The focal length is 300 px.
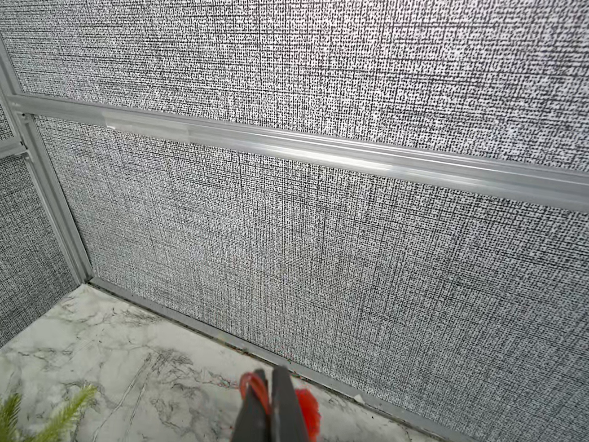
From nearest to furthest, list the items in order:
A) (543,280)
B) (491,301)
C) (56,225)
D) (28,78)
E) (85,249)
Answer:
(543,280) → (491,301) → (28,78) → (56,225) → (85,249)

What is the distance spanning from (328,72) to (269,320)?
457 millimetres

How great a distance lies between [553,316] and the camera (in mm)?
399

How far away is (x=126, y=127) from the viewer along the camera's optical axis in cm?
50.3

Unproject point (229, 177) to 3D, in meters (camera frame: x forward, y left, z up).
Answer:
(0.515, 0.116, 0.071)

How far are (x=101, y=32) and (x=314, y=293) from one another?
55.4 centimetres

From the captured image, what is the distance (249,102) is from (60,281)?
31.12 inches

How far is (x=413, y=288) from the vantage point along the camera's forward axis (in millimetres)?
462

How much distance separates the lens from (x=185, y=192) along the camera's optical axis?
0.572 meters

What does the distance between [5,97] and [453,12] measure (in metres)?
0.841

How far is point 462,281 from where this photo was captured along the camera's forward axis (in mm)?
426

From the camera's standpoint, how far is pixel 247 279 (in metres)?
0.605

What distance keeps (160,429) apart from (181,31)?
65.0 centimetres

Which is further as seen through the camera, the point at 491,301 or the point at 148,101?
the point at 148,101

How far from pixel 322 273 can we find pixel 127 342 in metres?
0.525

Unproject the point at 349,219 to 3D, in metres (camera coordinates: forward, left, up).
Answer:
(0.456, -0.080, 0.003)

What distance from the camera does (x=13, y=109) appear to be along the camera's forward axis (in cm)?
61.4

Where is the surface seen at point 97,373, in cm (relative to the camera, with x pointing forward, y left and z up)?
(63.6, 43.9, -31.5)

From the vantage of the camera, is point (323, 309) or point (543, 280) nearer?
point (543, 280)

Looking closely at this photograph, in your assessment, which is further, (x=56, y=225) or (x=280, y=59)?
(x=56, y=225)

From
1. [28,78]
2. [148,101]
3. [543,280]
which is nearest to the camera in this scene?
[543,280]

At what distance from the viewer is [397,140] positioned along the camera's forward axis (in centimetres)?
38.6

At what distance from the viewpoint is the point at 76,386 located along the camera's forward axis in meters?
0.609
